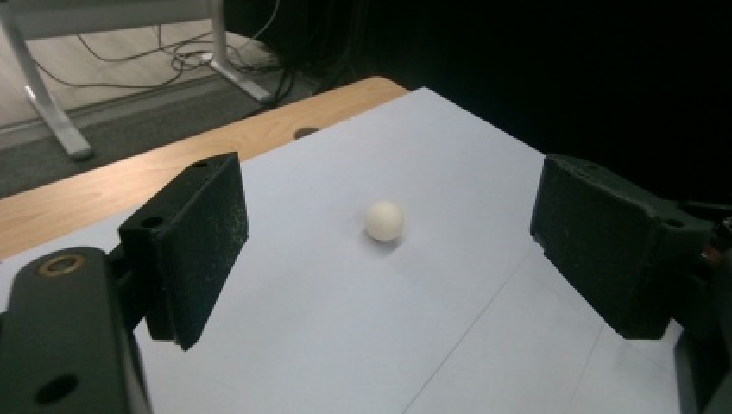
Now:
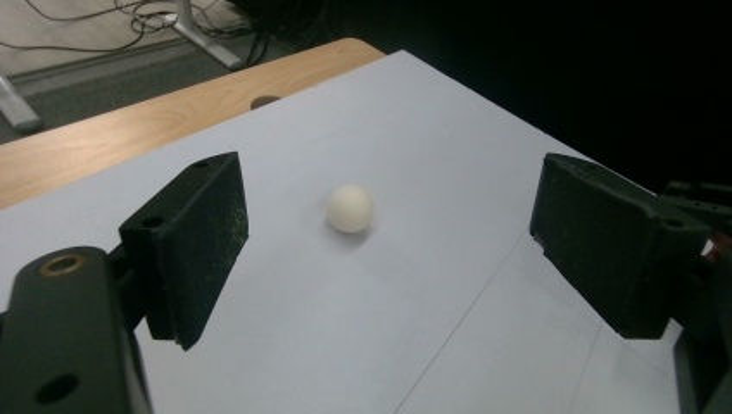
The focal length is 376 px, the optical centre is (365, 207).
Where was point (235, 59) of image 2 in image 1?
[265, 93]
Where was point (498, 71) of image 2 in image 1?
[512, 103]
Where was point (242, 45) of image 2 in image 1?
[271, 80]
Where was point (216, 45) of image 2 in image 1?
[247, 81]
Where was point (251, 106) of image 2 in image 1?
[294, 136]
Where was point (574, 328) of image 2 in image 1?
[579, 327]
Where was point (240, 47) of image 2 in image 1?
[269, 82]
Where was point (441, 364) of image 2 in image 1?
[462, 351]
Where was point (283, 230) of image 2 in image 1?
[328, 238]
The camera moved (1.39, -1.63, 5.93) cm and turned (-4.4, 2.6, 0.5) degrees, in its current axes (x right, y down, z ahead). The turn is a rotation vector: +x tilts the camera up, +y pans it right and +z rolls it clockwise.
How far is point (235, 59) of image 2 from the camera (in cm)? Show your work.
Match in image 1: (265, 93)
Lens distortion: small
With the camera's turn undone = (265, 93) rotated by (4.4, -2.6, -0.5) degrees = (242, 60)
Parallax in x = 242 - 235 = 7 px, too small to triangulate
Depth ≈ 170.2 cm
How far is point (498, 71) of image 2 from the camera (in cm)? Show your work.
Match in image 1: (512, 103)
Lens distortion: small
With the camera's turn undone = (512, 103) rotated by (4.4, -2.6, -0.5) degrees = (495, 72)
Parallax in x = 495 - 498 = -3 px, too small to triangulate
Depth ≈ 110.0 cm
